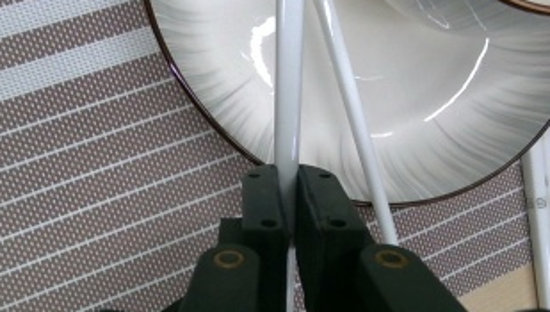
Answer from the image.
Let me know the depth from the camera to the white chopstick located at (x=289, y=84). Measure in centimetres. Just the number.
9.1

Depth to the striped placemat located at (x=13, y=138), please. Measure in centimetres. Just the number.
14.6

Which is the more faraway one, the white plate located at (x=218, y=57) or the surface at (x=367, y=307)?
white plate located at (x=218, y=57)

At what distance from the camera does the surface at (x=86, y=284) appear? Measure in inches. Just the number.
6.0

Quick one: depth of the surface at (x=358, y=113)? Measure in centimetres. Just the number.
13.9

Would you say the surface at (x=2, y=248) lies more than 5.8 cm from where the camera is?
Yes

